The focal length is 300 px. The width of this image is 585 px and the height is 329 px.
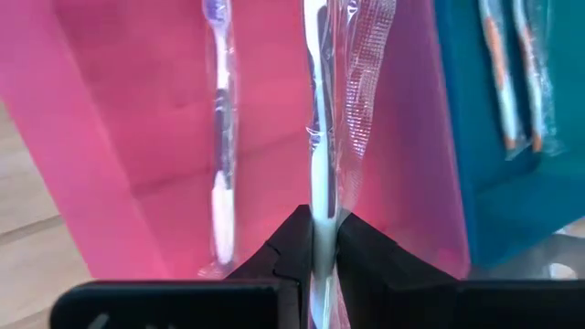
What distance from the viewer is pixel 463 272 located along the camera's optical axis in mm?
189

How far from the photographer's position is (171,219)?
0.184 metres

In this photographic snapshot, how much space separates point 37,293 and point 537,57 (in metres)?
0.408

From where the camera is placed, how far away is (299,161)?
0.679 ft

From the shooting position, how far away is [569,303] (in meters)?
0.035

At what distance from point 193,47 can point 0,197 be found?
129 mm

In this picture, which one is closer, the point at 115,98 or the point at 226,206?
the point at 115,98

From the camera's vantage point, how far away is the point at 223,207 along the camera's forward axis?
18.9 centimetres

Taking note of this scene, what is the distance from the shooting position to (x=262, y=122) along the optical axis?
19.4 cm

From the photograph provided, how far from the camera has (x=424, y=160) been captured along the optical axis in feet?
0.619

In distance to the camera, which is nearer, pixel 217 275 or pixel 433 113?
pixel 433 113

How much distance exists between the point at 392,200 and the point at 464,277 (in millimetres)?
69

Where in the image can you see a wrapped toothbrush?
(319, 120)

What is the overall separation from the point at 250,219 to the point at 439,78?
144mm

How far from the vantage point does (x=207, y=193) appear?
0.620 ft

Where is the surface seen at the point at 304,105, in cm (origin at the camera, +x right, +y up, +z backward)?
(0.7, 4.2, -20.2)

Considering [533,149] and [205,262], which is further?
[533,149]

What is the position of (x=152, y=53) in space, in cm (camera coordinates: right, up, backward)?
(-8.1, 6.4, -16.6)
